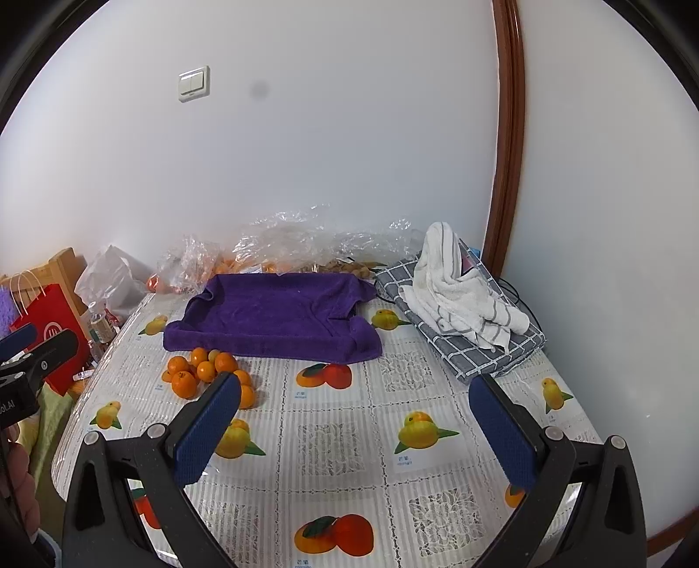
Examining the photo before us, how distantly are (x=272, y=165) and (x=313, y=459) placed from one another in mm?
607

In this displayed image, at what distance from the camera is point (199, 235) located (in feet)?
2.101

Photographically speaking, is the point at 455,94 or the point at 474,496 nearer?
the point at 474,496

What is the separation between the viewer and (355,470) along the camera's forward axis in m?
0.267

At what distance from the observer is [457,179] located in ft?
2.031

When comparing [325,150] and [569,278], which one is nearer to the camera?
[569,278]

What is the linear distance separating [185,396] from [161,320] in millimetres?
254

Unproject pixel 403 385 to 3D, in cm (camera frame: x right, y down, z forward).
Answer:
(7.1, 13.0, 37.9)

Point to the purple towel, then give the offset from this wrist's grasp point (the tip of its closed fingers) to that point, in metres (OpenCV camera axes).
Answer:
[273, 317], offset (-0.158, 0.002, 0.372)

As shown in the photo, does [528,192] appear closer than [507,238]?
Yes

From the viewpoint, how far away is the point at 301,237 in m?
0.625

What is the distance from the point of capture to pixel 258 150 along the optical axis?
544mm

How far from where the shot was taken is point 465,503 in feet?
0.722

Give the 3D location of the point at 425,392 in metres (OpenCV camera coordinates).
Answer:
(0.102, 0.138, 0.366)

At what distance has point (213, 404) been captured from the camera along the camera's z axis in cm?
8.2

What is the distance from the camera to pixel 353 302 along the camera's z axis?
1.633 feet

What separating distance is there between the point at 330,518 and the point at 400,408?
17.8cm

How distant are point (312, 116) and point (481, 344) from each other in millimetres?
593
